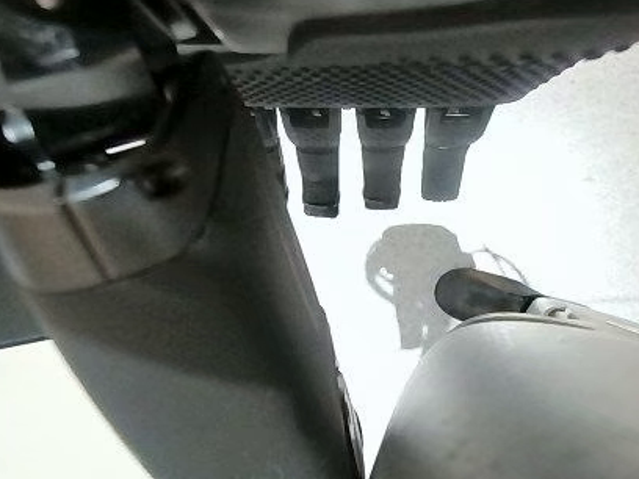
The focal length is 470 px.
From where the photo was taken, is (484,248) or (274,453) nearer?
(274,453)

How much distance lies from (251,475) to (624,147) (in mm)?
607

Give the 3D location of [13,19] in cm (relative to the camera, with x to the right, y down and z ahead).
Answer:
(-3.0, -2.1, 5.0)

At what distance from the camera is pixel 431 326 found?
1.920 ft

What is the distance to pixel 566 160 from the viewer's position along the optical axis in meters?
0.56

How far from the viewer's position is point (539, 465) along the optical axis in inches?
2.50

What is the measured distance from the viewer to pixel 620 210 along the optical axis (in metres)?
0.54

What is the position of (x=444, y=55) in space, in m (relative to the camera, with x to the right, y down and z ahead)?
(0.016, -0.024, 0.064)

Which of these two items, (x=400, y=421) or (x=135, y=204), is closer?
(x=135, y=204)

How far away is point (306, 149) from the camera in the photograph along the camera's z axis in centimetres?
15.3

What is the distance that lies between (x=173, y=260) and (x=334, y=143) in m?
0.10

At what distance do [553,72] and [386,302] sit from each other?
1.784ft

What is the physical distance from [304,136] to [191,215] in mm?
97

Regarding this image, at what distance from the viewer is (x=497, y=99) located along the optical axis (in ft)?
0.27

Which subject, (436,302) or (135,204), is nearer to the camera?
(135,204)

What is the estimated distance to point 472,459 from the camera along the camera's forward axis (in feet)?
0.23

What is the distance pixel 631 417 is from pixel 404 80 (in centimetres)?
6.1

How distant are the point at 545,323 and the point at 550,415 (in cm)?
4.8

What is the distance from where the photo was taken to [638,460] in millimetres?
58

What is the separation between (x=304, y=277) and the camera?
71 mm

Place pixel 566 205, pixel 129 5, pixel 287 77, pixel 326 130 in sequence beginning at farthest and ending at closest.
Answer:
pixel 566 205 > pixel 326 130 > pixel 287 77 > pixel 129 5

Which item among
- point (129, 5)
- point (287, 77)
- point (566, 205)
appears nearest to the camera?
point (129, 5)

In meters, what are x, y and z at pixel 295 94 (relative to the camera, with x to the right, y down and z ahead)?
(-0.004, -0.024, 0.082)
